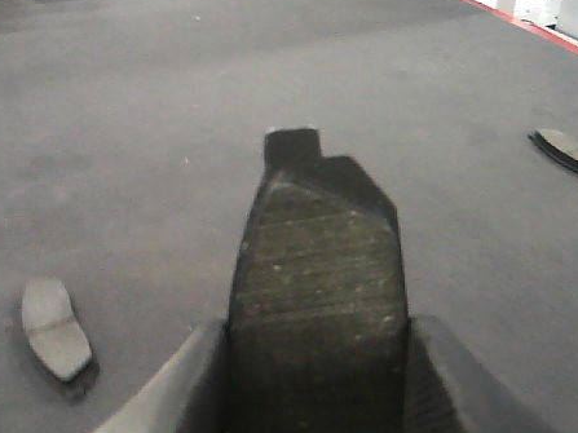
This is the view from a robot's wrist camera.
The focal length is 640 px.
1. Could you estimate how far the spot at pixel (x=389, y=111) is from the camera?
about 0.741 metres
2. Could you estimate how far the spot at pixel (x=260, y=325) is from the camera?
about 0.122 metres
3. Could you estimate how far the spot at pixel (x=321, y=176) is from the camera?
about 0.132 metres
